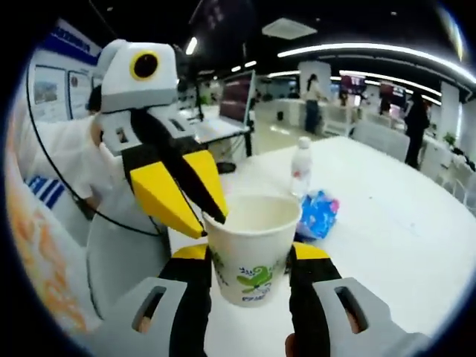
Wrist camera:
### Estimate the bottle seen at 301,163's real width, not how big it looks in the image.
Just about 5.5 cm.

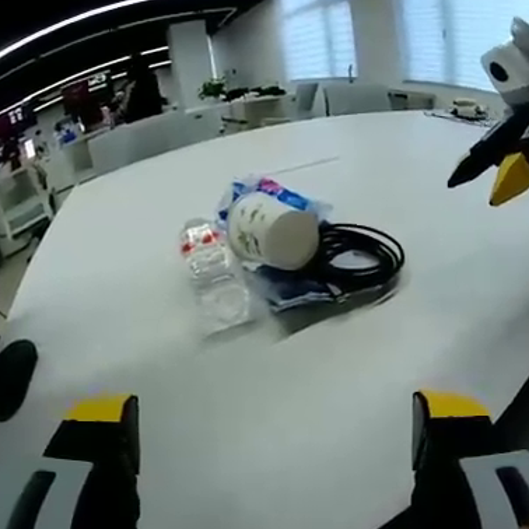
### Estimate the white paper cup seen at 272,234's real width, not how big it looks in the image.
Just about 5.5 cm.

